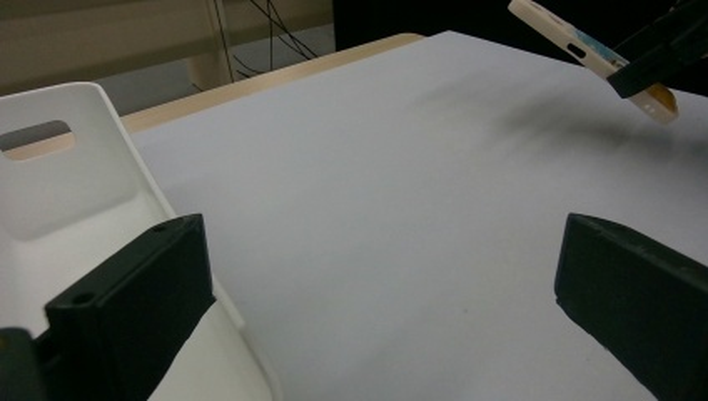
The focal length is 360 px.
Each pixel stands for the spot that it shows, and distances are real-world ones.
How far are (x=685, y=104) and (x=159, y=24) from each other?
164.2 centimetres

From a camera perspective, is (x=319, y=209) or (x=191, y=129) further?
(x=191, y=129)

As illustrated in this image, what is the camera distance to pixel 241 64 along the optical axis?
217.5 cm

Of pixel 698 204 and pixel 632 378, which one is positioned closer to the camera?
pixel 632 378

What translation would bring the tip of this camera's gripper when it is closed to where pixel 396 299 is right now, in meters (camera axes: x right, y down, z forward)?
(0.018, 0.054, 0.112)

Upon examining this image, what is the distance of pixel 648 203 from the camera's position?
29.4 centimetres

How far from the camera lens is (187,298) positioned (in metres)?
0.081

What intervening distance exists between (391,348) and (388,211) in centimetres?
11.4

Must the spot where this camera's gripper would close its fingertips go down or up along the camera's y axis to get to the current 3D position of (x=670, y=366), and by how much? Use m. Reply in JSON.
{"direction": "down", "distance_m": 0.023}

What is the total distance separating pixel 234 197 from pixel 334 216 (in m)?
0.086

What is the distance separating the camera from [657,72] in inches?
10.69

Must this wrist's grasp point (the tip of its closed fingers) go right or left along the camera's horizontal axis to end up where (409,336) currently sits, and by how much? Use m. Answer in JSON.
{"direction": "right", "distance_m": 0.023}

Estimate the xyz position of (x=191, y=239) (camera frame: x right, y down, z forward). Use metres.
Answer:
(-0.037, 0.009, 0.082)

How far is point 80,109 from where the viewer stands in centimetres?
24.7

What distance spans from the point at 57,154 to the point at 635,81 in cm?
43.6

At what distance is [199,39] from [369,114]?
1457 mm

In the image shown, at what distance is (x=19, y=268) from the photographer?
0.245m

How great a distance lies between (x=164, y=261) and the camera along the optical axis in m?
0.072

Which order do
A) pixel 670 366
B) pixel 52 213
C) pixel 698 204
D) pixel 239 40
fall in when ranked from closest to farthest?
pixel 670 366 < pixel 52 213 < pixel 698 204 < pixel 239 40

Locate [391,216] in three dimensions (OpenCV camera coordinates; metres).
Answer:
(0.030, 0.012, 0.283)

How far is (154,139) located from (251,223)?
0.176m

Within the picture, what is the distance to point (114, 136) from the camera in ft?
0.848

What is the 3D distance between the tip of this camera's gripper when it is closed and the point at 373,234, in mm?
155

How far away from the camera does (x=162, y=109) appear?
0.467m

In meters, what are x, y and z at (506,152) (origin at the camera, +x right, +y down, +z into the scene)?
(0.150, -0.047, 0.351)

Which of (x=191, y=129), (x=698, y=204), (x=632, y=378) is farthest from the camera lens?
(x=191, y=129)

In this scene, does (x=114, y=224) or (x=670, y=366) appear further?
(x=114, y=224)
